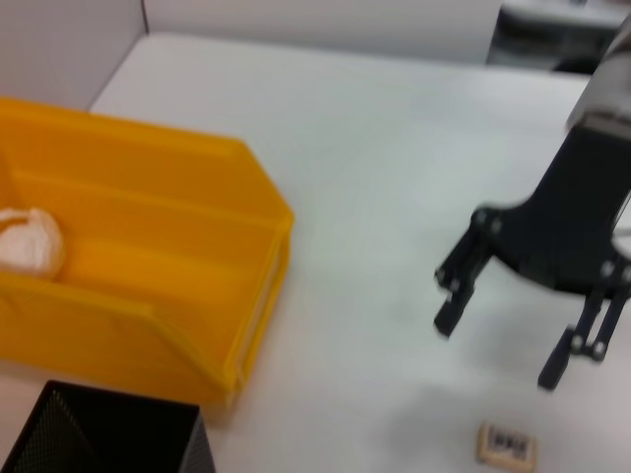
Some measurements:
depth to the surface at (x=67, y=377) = 39.9cm
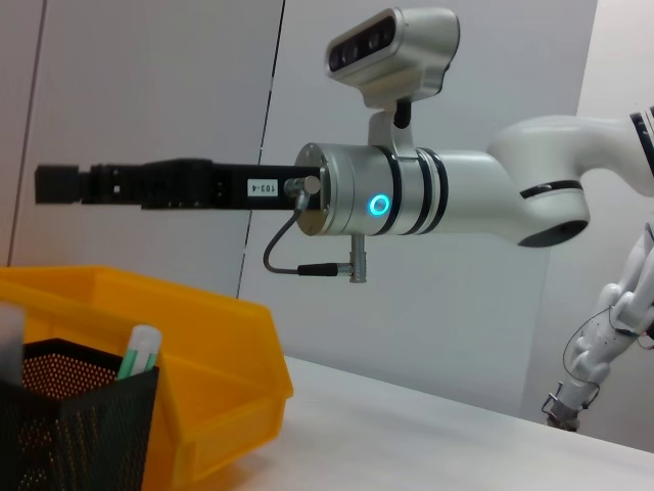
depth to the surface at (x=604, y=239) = 230.2cm
